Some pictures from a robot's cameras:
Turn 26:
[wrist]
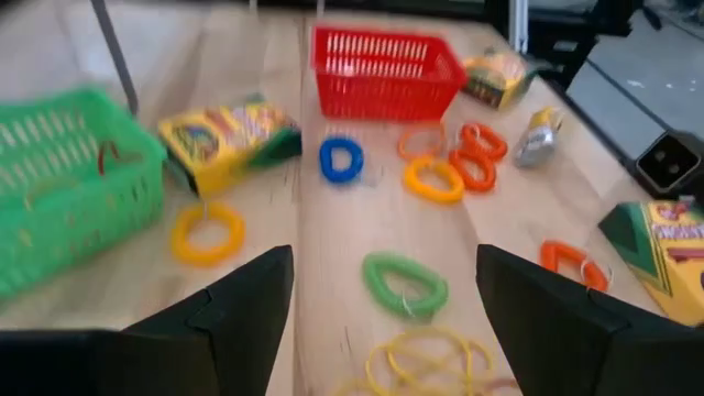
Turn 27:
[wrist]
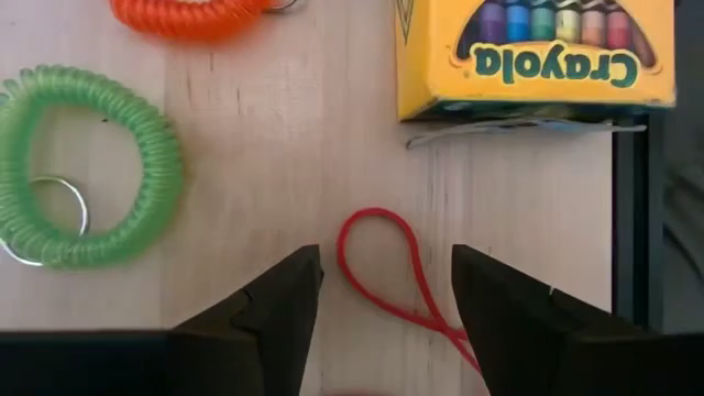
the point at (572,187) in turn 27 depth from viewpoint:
120 mm
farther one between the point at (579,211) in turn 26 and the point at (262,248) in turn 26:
the point at (579,211) in turn 26
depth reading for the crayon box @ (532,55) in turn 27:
91 mm
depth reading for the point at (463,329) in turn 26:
221 mm
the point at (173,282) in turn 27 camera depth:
100 mm
